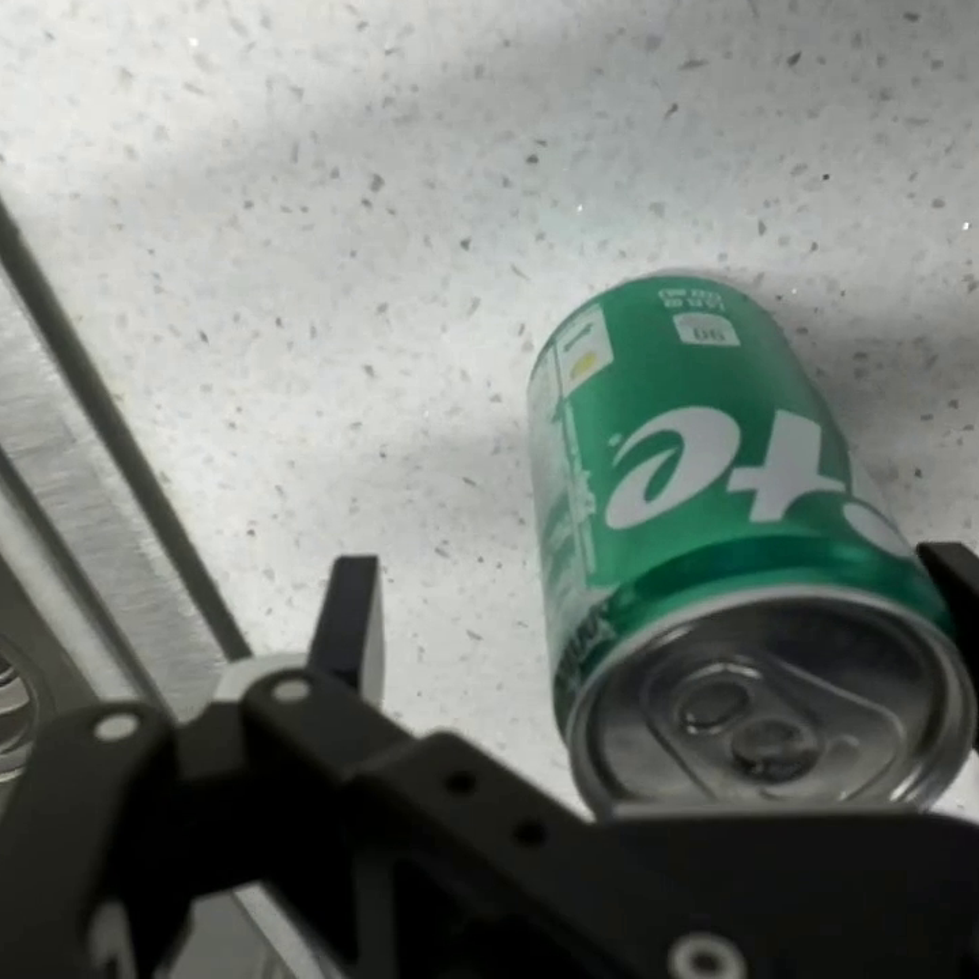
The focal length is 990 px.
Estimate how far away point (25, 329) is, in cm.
21.3
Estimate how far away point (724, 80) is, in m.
0.186
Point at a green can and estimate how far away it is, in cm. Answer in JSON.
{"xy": [760, 684], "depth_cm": 12.8}
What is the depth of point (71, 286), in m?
0.210
